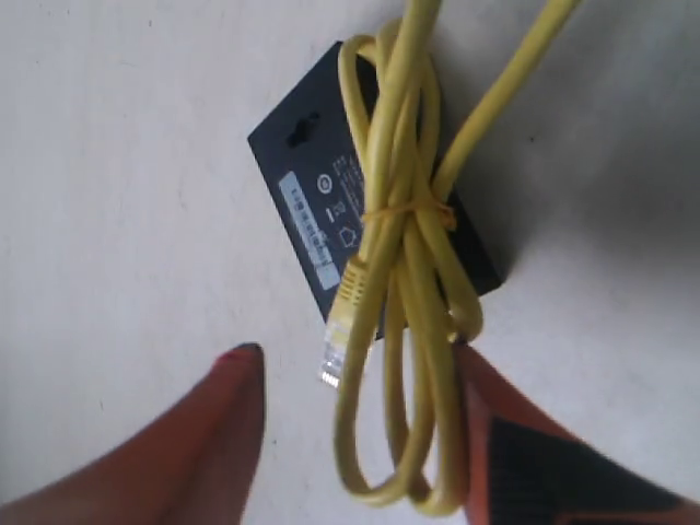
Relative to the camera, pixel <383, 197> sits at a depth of 123 millimetres.
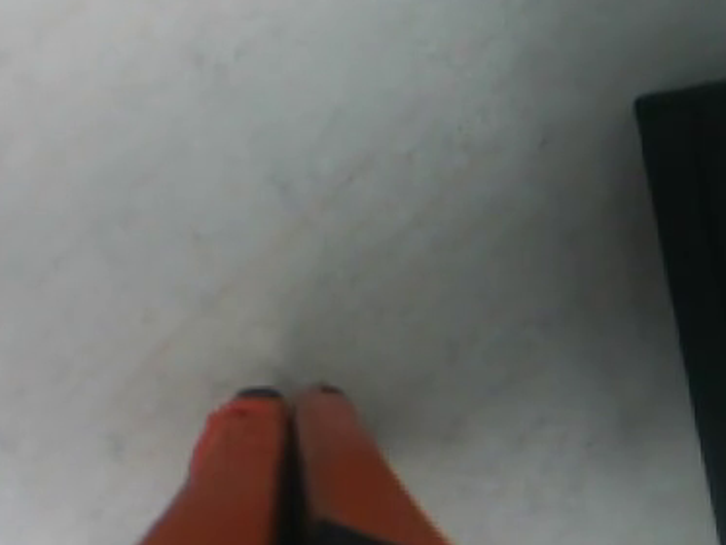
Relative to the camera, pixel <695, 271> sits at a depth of 132 millimetres.
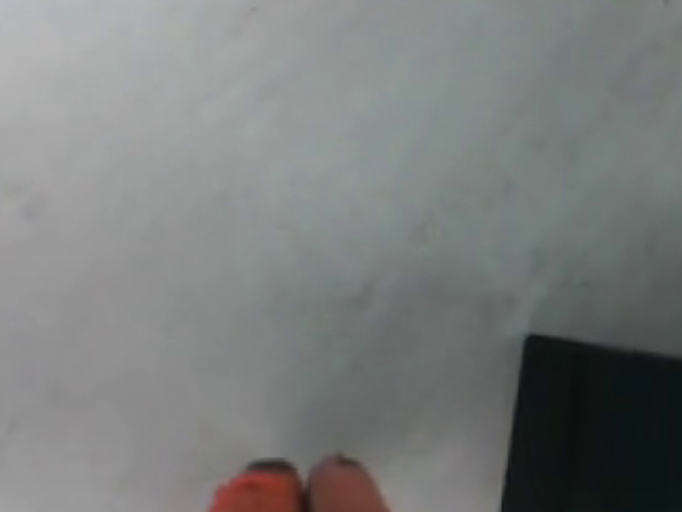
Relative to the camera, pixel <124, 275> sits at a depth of 129 millimetres.
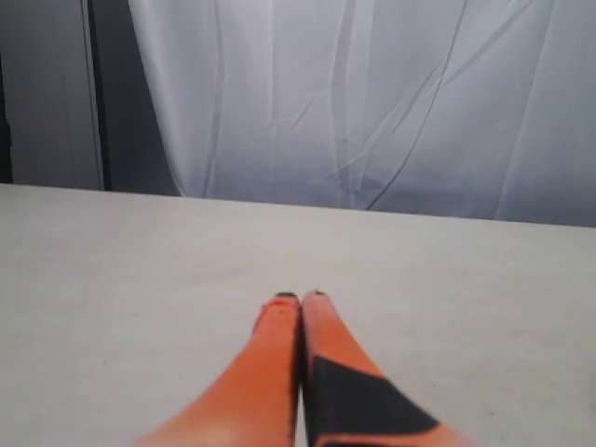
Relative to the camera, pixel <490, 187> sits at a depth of 798 millimetres.
